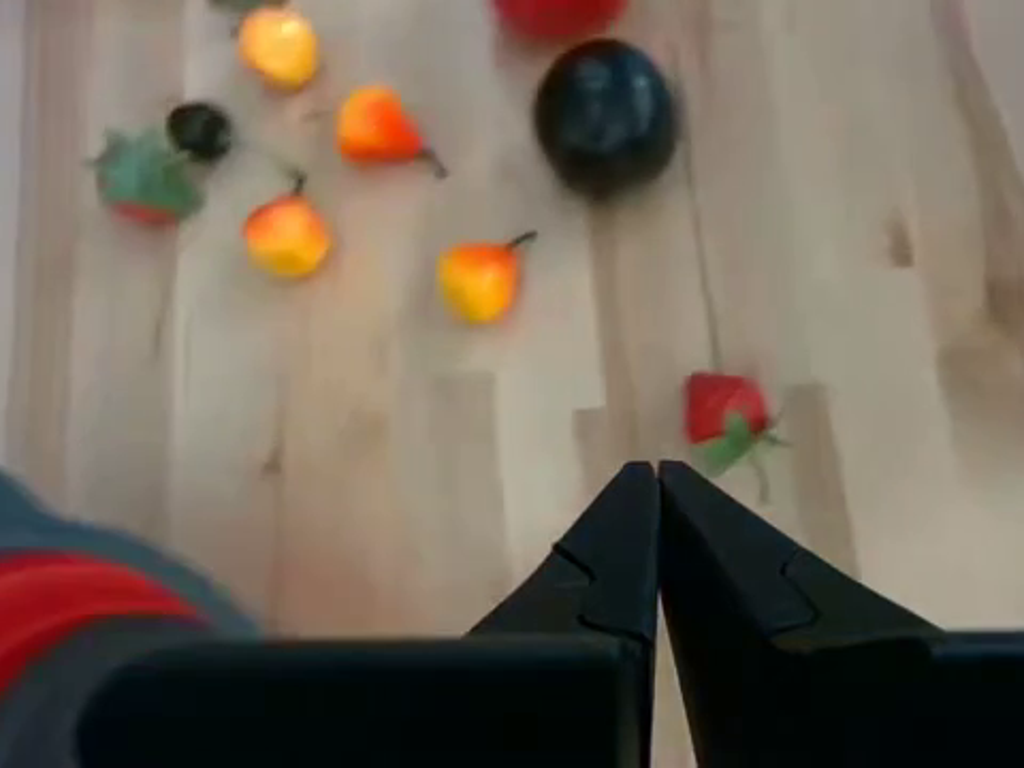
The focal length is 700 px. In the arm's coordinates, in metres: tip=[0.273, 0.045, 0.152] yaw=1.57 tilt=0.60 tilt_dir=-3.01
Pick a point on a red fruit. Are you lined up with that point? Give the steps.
Red fruit: at (722, 395)
Going straight down, the gripper lands at: (665, 526)
Gap right in the picture ≈ 0.020 m
Gap up in the picture ≈ 0.045 m
Picture right, in the arm's axes = (cos(yaw), sin(yaw)) = (cos(1.57), sin(1.57)) = (0.001, 1.000)
Picture up, in the arm's axes = (-sin(yaw), cos(yaw)) = (-1.000, 0.001)
Move = gap right × picture right + gap up × picture up = 0.020 × (0.001, 1.000) + 0.045 × (-1.000, 0.001) = (-0.045, 0.020) m
Target = tip + move = (0.273, 0.045) + (-0.045, 0.020) = (0.228, 0.065) m
Length of the move = √((-0.045)² + 0.020²) = 0.049 m
Lined up (within 0.02 m)? 0.049 ≥ 0.02, so no
